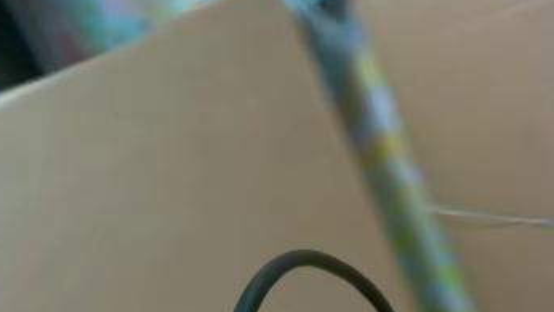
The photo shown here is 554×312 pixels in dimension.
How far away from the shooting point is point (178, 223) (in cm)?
47.4

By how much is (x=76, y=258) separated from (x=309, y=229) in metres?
0.24

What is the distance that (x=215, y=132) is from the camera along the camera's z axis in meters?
0.49

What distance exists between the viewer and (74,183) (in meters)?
0.43

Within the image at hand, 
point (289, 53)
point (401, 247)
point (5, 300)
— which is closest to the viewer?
point (5, 300)

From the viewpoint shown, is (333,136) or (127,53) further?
(333,136)

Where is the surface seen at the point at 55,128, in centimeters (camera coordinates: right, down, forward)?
(-18.7, -2.3, 42.4)

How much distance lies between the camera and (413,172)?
0.61m

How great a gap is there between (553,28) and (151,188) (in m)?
0.35

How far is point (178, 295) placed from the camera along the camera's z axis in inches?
18.60

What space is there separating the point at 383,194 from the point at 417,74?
0.15m

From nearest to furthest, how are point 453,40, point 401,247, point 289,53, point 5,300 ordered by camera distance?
point 5,300 < point 453,40 < point 289,53 < point 401,247

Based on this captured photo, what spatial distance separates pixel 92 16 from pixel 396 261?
3.536 feet

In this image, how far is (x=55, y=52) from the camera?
5.811 ft

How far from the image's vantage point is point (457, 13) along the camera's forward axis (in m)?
0.47

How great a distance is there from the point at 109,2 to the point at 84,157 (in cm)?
88.1

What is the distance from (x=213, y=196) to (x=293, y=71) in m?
0.15

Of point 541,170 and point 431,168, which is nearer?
point 541,170

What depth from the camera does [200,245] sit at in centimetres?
48.5

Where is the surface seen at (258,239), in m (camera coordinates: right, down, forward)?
(-0.019, 0.084, 0.516)

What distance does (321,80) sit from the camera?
556mm

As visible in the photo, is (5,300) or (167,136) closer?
(5,300)

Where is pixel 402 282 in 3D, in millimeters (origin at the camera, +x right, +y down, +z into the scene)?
(145, 147, 609)
